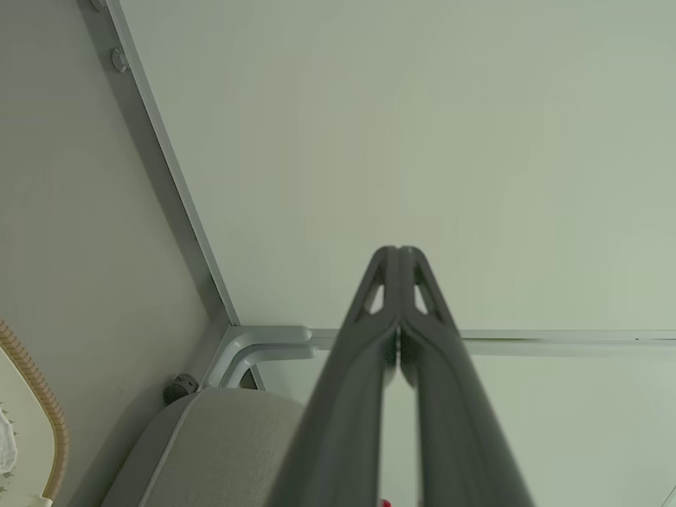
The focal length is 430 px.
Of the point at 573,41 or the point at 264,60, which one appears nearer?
the point at 573,41

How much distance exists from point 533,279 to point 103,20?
83.3 cm

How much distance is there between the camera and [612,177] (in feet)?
1.929

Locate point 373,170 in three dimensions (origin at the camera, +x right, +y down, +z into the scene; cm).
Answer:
(5.8, -13.5, 67.3)

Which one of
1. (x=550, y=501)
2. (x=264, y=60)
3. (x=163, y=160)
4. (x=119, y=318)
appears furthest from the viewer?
(x=550, y=501)

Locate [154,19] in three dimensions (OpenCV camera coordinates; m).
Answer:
(-0.254, -0.327, 0.595)

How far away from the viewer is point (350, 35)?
559 millimetres

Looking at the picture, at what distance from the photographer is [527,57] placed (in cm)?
52.5

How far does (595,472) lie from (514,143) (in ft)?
3.031

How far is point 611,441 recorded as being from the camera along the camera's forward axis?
3.055 feet

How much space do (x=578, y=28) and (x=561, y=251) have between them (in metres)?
0.354

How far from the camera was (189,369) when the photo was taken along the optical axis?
91.3 centimetres

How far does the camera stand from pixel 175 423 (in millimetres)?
724

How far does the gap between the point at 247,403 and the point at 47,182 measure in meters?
0.448

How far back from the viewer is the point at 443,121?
60.3 cm

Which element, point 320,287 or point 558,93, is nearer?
point 558,93

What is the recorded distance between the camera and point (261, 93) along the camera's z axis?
63.1 cm

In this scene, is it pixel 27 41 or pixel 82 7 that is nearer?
pixel 27 41

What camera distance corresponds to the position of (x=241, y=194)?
742mm

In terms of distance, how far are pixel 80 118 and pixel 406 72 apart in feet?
1.557

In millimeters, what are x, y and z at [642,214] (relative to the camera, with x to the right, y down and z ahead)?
(479, -61, 608)

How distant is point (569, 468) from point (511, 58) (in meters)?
1.014

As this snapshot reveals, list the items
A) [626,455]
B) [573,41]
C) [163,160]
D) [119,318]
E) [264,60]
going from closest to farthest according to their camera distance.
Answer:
[573,41] → [264,60] → [119,318] → [163,160] → [626,455]
